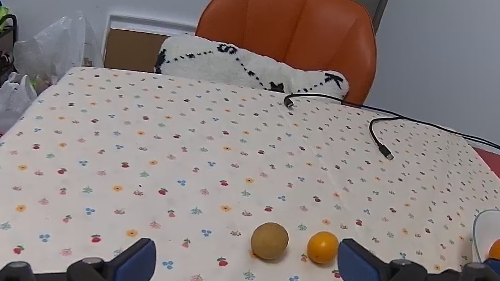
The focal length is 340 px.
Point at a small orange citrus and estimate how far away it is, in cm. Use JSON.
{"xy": [323, 247], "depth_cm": 24.3}
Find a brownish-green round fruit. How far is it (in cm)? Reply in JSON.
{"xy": [269, 240], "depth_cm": 23.3}
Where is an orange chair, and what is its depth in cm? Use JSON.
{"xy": [288, 27], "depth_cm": 87.8}
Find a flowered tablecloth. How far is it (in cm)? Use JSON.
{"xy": [160, 150], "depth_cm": 31.7}
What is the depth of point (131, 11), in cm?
145.4
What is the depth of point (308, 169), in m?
0.357
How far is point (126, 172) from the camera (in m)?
0.278
